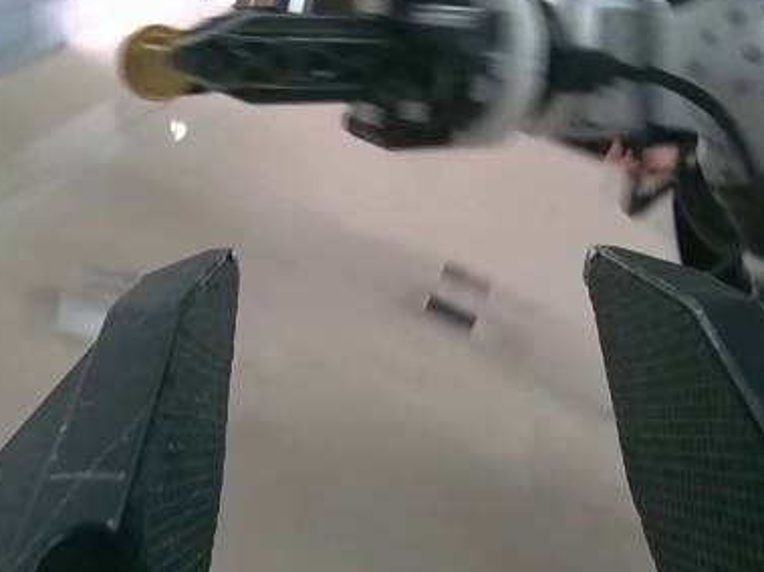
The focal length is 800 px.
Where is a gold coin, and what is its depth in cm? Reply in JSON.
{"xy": [146, 71], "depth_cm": 28.0}
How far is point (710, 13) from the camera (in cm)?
30.3
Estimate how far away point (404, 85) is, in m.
0.285
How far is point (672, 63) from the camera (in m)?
0.303
